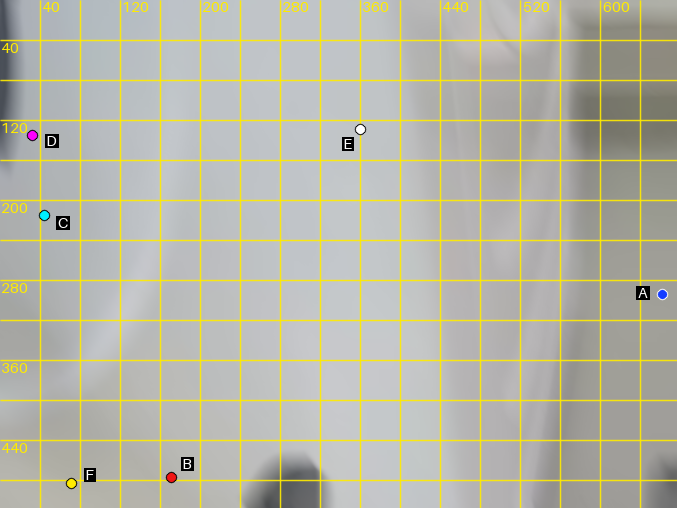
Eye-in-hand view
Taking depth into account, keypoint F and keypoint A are 20.2 inches apart.
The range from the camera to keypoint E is 9.1 inches.
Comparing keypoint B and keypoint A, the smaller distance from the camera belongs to keypoint B.
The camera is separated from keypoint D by 11.7 inches.
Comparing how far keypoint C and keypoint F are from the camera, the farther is keypoint F.
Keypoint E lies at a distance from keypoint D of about 4.9 inches.
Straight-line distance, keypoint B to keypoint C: 4.7 inches.
